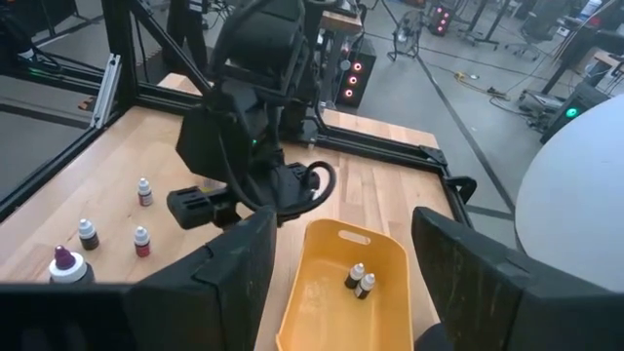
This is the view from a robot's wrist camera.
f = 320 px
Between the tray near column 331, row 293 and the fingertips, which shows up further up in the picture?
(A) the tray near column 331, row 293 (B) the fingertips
(B) the fingertips
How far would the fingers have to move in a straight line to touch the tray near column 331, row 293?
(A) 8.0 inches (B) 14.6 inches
(B) 14.6 inches
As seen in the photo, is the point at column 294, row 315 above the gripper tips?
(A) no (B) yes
(A) no
